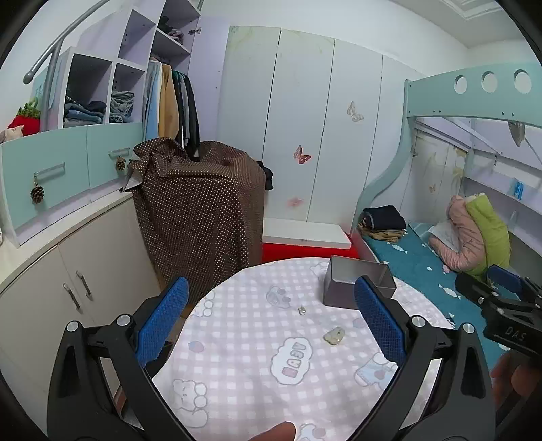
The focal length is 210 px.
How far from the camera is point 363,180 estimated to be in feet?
4.77

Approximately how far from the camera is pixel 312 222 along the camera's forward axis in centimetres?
158.5

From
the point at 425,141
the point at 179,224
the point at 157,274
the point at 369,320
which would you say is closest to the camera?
the point at 369,320

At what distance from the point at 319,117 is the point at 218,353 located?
4.713ft

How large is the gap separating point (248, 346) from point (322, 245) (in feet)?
3.60

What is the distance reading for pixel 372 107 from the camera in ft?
4.06

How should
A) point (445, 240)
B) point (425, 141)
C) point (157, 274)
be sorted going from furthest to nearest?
1. point (425, 141)
2. point (445, 240)
3. point (157, 274)

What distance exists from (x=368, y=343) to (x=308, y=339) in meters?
0.11

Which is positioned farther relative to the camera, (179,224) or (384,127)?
(384,127)

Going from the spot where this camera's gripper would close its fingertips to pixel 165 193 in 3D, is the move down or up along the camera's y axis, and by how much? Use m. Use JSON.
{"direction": "up", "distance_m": 0.135}

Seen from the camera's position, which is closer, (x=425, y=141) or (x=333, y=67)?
(x=333, y=67)

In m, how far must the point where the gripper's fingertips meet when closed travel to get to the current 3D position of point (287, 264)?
0.40

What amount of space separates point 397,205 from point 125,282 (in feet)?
6.18

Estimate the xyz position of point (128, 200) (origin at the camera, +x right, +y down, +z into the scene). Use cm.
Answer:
(-58.2, -7.0, 70.3)

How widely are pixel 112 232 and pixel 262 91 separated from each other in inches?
48.57

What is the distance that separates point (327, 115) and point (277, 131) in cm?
37.1

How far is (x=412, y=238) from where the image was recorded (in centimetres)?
136.1

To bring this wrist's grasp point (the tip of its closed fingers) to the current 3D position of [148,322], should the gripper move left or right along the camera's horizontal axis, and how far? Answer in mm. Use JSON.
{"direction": "left", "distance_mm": 49}

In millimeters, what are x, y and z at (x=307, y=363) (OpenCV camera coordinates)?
(55, 226, 263)

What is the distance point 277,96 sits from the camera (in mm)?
1250

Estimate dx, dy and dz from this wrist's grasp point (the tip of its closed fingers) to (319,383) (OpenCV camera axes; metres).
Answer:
(0.071, 0.208, 0.098)

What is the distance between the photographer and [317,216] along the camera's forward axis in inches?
62.27

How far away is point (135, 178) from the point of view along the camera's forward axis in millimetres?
721

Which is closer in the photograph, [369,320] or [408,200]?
[369,320]

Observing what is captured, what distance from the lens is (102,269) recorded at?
54.4cm

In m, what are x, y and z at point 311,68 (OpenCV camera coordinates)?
(0.280, -1.040, 1.158)

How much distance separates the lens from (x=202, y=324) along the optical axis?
0.32 m
